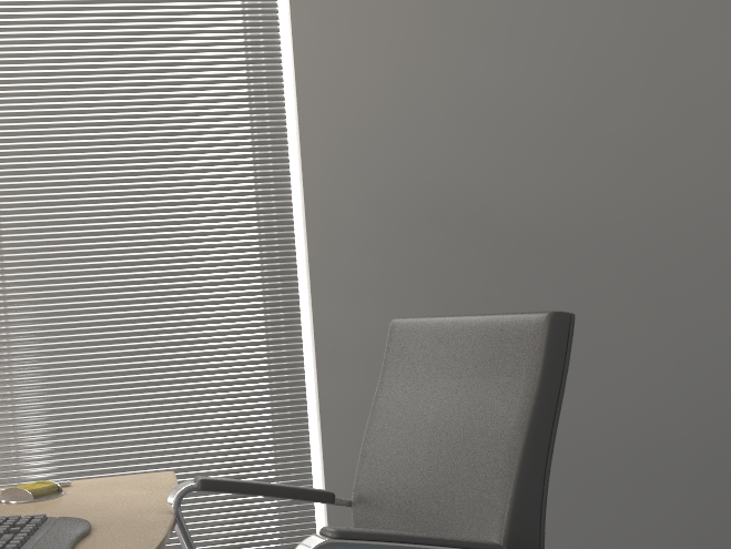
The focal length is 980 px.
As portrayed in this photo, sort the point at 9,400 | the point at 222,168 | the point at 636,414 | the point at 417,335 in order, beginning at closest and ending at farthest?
1. the point at 417,335
2. the point at 9,400
3. the point at 222,168
4. the point at 636,414

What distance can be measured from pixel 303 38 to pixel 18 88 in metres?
0.90

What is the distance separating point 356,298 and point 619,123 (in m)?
1.08

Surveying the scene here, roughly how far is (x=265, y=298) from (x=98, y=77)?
0.87 meters

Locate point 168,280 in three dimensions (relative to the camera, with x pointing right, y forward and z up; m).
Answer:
(-0.62, 3.06, -0.02)

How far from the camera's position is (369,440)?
1852mm

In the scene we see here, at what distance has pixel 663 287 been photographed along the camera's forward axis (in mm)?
3417

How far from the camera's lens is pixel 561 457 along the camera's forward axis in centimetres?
329

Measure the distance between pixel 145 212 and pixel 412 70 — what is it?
970 mm

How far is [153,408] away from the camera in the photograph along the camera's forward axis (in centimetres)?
303

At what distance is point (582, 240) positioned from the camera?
3350 millimetres

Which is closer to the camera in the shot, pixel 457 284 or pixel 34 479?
pixel 34 479

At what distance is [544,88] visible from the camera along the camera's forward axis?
11.0 feet

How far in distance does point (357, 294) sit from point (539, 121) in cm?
84

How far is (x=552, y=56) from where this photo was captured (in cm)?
335

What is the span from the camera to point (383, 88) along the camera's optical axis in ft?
10.5

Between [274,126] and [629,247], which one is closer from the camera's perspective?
[274,126]

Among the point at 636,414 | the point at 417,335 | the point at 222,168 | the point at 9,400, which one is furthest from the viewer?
the point at 636,414

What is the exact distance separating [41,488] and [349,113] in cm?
166

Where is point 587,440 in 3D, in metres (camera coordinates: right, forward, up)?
(0.74, 3.32, -0.56)

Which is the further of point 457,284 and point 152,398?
point 457,284

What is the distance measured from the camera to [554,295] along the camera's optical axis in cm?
331

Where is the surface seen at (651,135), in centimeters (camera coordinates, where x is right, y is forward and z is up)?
(96, 343, 46)
